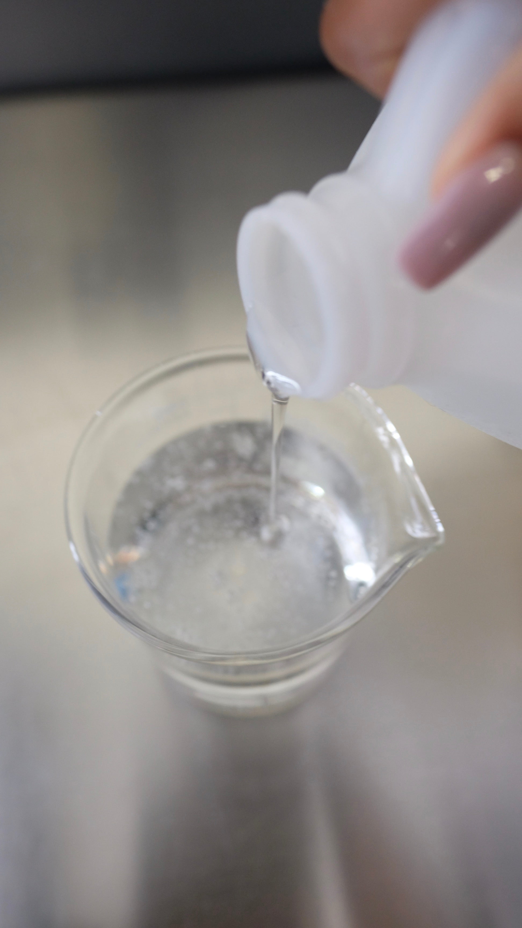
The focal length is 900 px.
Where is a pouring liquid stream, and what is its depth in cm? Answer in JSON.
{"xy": [276, 454], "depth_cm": 15.9}
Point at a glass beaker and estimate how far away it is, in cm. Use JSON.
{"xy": [216, 513], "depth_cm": 18.2}
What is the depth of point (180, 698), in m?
0.168
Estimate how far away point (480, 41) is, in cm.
10.6
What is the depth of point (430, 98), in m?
0.108
